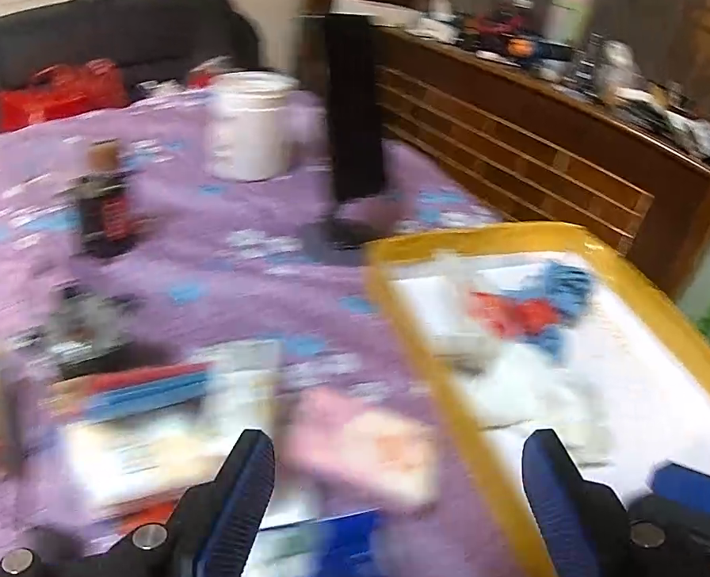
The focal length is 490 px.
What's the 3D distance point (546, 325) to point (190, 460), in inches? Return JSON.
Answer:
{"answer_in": 10.3}
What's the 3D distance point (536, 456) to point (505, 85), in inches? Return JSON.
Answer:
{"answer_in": 42.2}
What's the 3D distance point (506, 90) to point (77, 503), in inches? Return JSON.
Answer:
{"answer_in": 42.8}
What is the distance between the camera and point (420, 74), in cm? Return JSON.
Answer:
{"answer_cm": 119.1}
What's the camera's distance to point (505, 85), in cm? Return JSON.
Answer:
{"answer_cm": 100.2}
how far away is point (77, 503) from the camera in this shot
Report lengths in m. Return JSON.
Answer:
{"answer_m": 0.211}
